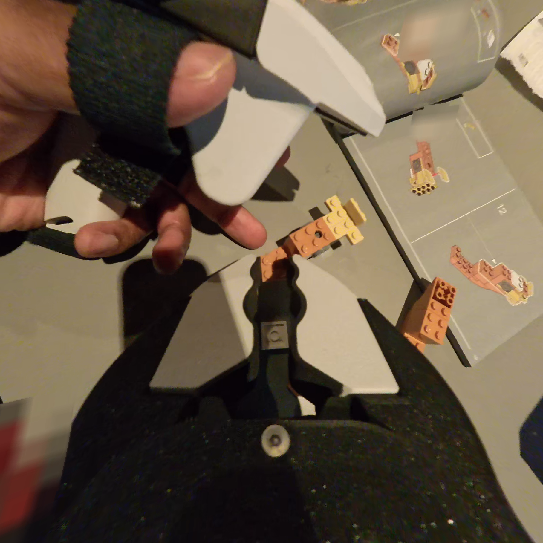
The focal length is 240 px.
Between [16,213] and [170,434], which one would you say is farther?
[16,213]

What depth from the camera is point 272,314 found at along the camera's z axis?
0.151 metres

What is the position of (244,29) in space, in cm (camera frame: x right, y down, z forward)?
(-0.7, -6.1, 6.1)

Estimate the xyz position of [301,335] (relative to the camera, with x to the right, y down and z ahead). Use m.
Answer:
(0.010, 0.021, 0.078)

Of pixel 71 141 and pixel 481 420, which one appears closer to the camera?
pixel 71 141

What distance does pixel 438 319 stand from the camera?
14.7 centimetres

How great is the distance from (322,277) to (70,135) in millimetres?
117

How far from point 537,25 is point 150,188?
1.269 ft

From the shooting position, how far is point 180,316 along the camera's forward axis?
0.280 feet

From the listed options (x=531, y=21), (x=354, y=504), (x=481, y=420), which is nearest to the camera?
(x=354, y=504)

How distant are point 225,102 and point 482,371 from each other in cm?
22.2

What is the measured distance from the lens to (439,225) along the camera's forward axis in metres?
0.178

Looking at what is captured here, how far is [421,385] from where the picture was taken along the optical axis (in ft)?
0.209

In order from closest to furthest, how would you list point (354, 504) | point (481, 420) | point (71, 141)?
point (354, 504), point (71, 141), point (481, 420)

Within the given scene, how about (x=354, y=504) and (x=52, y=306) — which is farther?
(x=52, y=306)

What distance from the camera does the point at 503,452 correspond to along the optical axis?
6.14 inches

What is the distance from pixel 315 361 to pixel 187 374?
0.120ft

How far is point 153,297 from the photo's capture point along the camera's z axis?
14.2cm

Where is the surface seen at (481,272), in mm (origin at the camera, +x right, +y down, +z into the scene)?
(156, 1, 176)

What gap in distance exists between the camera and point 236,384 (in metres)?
0.070

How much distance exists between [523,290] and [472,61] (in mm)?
170

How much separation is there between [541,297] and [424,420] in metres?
0.210

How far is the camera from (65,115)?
0.315 feet
